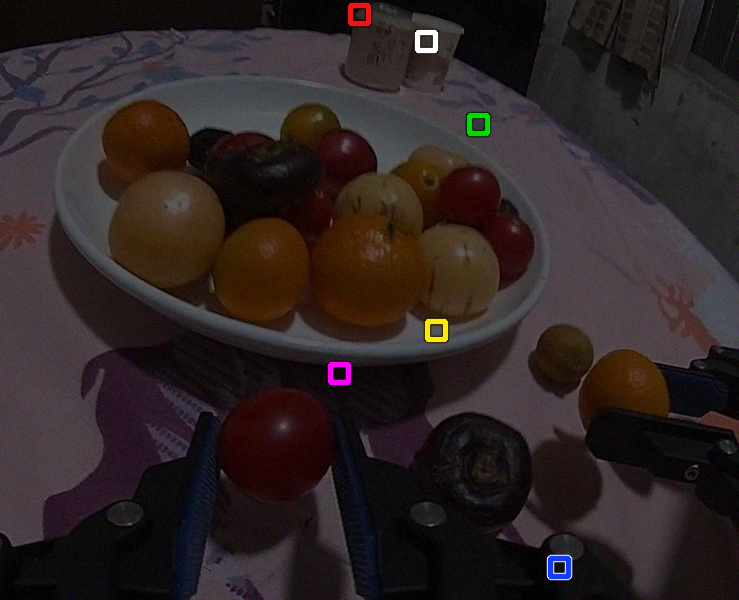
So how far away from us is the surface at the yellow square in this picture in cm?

Roughly 19.5 centimeters from the viewpoint.

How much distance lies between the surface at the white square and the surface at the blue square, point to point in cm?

My estimate is 51.1 centimeters.

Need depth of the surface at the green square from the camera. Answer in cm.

The camera is 45.1 centimeters from the surface at the green square.

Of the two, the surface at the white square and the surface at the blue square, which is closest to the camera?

The surface at the blue square is the nearer one.

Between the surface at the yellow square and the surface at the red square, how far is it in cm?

It's about 38.3 centimeters.

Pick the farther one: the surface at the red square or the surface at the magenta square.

The surface at the red square is the farther one.

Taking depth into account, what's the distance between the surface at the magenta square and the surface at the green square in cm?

Somewhere around 36.8 centimeters.

